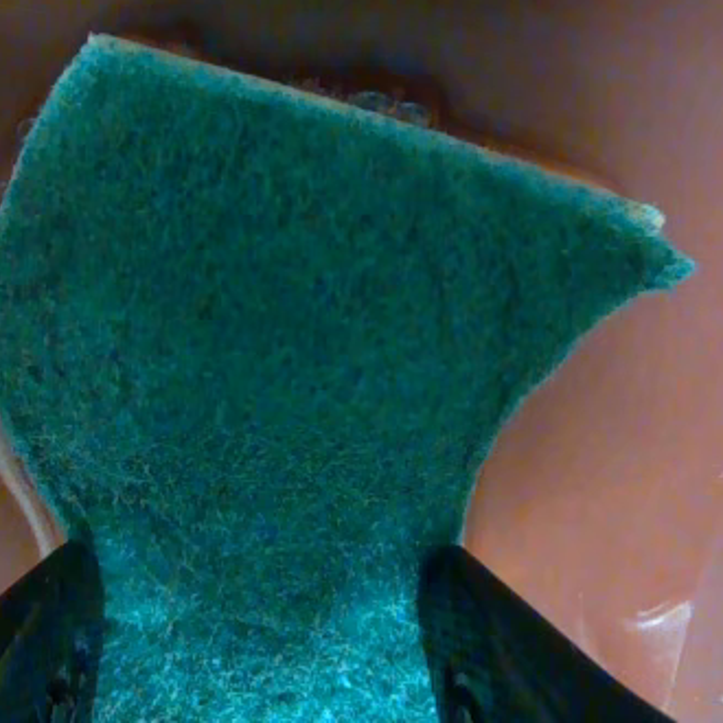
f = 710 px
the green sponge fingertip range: 4.3 centimeters.
